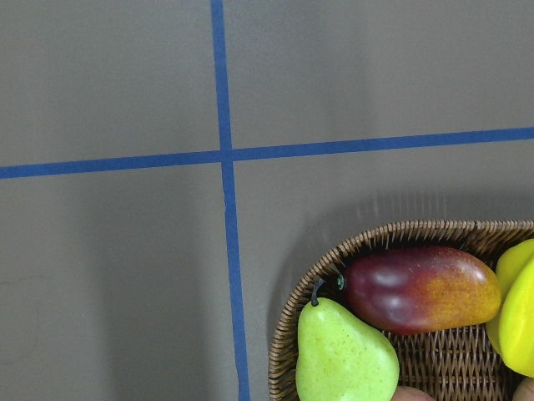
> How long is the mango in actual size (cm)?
10.9cm
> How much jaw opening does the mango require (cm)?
6.0cm
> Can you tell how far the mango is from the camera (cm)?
26.8cm
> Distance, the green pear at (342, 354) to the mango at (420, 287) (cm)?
7.1cm
